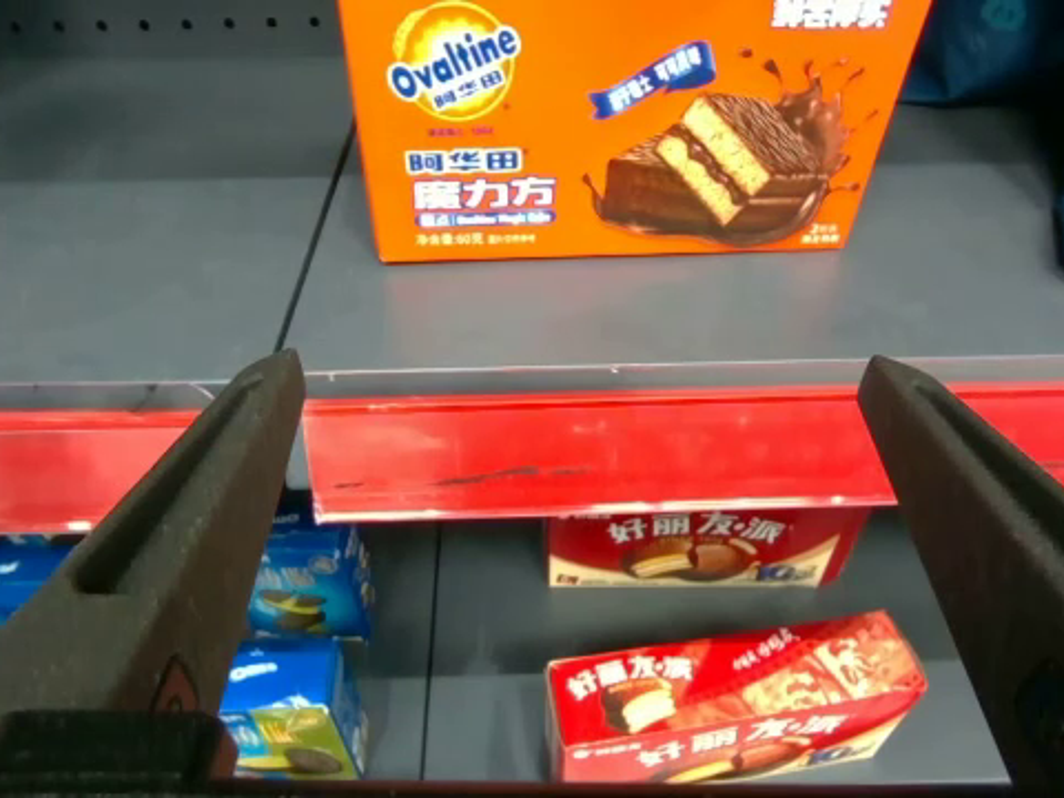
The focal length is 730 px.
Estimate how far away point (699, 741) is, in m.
0.464
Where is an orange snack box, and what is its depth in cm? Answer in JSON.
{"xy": [630, 123], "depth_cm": 24.4}
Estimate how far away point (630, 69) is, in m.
0.231
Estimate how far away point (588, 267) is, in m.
0.279
